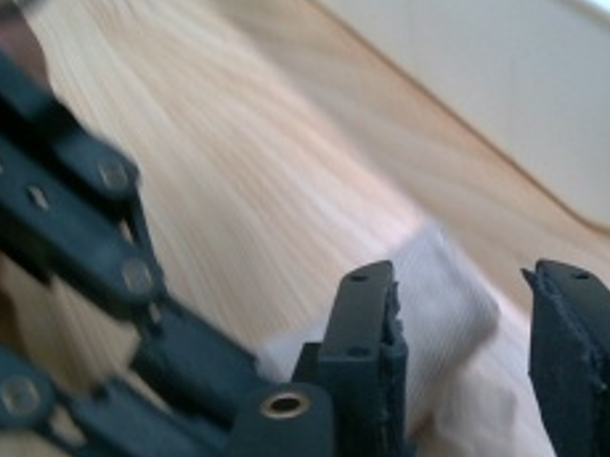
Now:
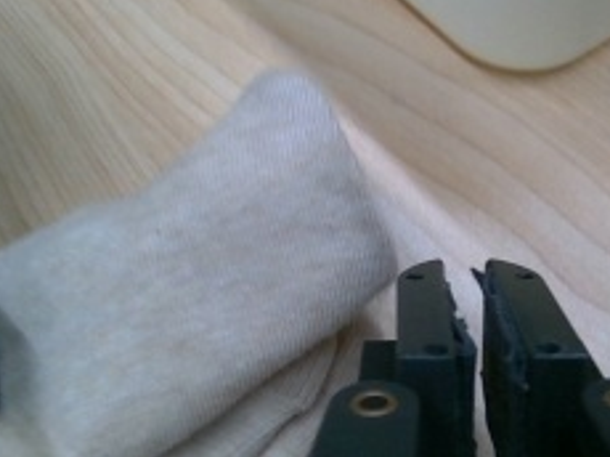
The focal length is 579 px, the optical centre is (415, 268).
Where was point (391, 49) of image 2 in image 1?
[514, 213]
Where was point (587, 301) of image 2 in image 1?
out of view
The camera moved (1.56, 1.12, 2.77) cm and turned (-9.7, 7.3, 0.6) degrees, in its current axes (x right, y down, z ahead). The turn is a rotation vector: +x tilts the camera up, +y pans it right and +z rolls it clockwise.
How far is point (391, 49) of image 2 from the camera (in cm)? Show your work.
Match in image 1: (514, 213)
Lens distortion: small
With the camera's turn undone = (514, 213) rotated by (9.7, -7.3, -0.6) degrees = (440, 112)
Disparity in y = 112 − 49 = 63 px
Pixels from centre = 112 − 268 = -156 px
Depth = (focal length × move down − pixels from centre × move ahead) / disparity = (579 × 1.12 − (-156) × 2.77) / 63 = (648.48 − (-432.12)) / 63 = 1080.6 / 63 = 17.2 cm
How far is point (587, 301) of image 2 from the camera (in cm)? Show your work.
Match in image 1: out of view, so can't triangulate
Depth ≈ 13.3 cm
